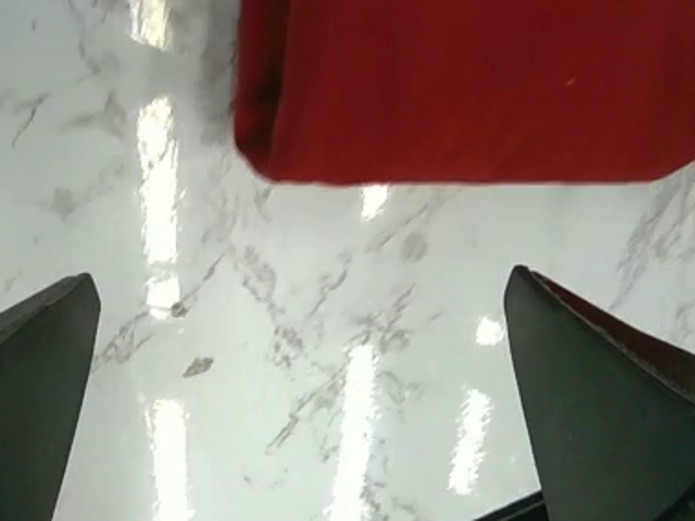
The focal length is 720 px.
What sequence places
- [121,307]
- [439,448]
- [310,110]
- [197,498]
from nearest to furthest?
1. [310,110]
2. [121,307]
3. [197,498]
4. [439,448]

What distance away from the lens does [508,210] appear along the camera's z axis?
30.1 cm

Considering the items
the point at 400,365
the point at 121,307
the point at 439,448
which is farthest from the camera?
the point at 439,448

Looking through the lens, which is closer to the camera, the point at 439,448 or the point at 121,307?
the point at 121,307

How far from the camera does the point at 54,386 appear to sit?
0.121 m

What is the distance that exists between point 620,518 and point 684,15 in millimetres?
234

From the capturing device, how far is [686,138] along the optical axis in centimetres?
30.0

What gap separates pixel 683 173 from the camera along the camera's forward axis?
0.357 metres

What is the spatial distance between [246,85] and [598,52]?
5.07 inches

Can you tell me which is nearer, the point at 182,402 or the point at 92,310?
the point at 92,310

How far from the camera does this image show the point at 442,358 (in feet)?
1.048

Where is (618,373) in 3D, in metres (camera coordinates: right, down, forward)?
(0.036, 0.015, 0.098)

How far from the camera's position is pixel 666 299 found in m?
0.398

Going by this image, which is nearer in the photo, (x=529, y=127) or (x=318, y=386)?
(x=529, y=127)

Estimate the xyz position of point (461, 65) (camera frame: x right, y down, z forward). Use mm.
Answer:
(36, -62, 225)

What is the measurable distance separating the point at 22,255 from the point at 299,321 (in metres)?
0.103

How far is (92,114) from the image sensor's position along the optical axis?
194mm

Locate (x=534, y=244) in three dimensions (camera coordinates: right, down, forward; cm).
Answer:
(8.1, -0.7, 31.9)

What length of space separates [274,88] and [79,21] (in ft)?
0.193

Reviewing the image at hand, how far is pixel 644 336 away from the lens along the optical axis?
10.7cm

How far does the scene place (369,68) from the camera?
0.208m

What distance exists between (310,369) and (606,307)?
17.0cm

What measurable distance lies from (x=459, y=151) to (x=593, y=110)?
6.1 centimetres
